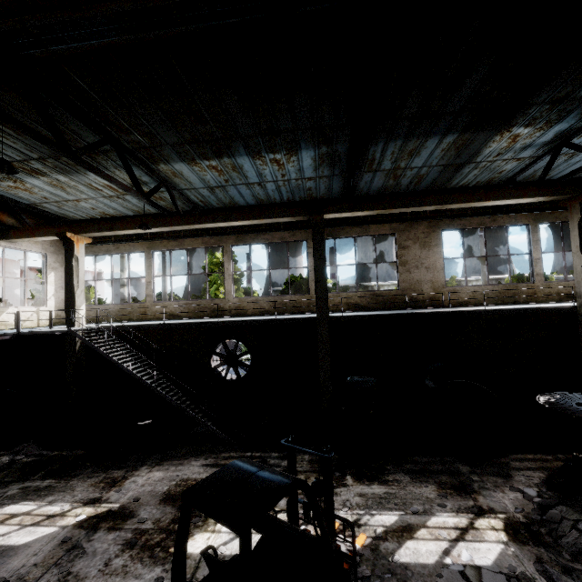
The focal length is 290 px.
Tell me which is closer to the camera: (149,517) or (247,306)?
(149,517)

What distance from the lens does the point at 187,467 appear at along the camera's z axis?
840cm

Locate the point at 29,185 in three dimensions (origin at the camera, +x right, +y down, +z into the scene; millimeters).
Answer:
(-10058, -4041, 11195)

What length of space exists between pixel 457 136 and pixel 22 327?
18674mm

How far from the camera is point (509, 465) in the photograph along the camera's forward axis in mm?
7773

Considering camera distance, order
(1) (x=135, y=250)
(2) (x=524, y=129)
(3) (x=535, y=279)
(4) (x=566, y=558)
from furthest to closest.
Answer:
(1) (x=135, y=250) → (3) (x=535, y=279) → (2) (x=524, y=129) → (4) (x=566, y=558)

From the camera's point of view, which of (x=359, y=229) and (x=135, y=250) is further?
(x=135, y=250)

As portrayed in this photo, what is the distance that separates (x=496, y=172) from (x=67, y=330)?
17.4m

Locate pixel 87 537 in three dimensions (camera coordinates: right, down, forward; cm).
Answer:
(-416, 505, 595)

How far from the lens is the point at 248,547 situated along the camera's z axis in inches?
117

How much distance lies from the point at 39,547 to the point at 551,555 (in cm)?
953

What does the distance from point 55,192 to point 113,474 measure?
1089cm

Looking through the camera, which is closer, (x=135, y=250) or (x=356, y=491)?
(x=356, y=491)

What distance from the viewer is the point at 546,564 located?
4.89 m

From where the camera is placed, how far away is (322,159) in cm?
1023

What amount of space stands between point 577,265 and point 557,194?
8.38ft

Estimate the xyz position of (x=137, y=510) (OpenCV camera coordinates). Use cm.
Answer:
(-353, 505, 670)

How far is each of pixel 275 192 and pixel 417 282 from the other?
7547 mm

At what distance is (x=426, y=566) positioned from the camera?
4961mm

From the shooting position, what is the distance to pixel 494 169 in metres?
11.6

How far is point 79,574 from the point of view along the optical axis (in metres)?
5.12

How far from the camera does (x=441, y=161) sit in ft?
35.2

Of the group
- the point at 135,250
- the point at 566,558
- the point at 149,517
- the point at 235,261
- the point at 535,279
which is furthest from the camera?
the point at 235,261
